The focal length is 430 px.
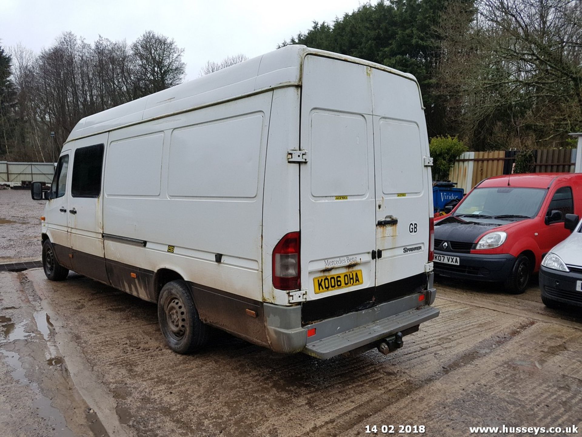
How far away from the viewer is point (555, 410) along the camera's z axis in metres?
3.28

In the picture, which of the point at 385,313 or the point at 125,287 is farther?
the point at 125,287

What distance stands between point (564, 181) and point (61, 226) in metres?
8.47

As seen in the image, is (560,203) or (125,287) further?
(560,203)

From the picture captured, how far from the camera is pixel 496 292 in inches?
268

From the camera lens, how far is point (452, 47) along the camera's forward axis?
20.2 m

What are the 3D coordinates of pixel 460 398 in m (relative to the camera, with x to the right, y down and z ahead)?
(1.38, 1.46, 3.46)

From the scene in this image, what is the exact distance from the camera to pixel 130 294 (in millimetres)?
6047

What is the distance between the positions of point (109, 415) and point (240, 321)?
1197mm

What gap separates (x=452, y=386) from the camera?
3.67 metres

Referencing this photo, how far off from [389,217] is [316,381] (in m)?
1.61

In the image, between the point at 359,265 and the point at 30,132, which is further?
the point at 30,132

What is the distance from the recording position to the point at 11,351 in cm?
446

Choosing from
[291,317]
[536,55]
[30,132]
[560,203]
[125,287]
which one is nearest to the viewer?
[291,317]

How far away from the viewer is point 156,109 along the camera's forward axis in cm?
462

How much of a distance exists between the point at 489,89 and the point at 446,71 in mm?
4435

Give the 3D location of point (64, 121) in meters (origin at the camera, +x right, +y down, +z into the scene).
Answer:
(-23.59, -10.10, 44.47)

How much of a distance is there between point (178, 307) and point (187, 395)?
0.97 metres

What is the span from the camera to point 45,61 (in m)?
44.3

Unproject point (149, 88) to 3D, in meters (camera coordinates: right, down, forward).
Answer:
(-13.17, -12.07, 39.62)

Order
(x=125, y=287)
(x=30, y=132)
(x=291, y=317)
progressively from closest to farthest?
(x=291, y=317) < (x=125, y=287) < (x=30, y=132)

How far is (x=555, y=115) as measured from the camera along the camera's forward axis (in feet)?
52.8

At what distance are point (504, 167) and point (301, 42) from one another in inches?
883
